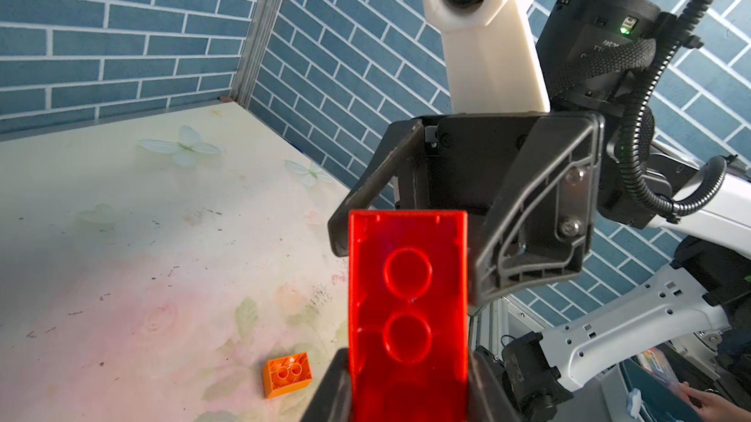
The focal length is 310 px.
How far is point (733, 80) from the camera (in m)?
0.492
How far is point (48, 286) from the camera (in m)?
0.310
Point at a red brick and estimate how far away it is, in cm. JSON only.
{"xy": [409, 302], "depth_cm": 7.8}
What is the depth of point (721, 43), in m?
0.481
